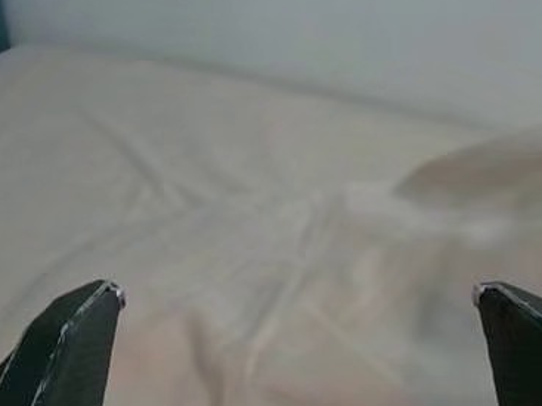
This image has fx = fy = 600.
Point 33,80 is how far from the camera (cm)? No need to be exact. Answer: Approximately 93 centimeters.
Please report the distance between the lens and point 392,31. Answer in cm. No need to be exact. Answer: Approximately 87 centimeters.
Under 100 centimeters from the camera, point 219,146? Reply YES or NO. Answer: YES.
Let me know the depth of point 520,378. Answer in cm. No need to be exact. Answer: Approximately 9 centimeters.
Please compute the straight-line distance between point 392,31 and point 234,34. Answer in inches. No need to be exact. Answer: Approximately 9 inches.
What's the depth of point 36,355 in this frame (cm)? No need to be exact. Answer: Approximately 8 centimeters.
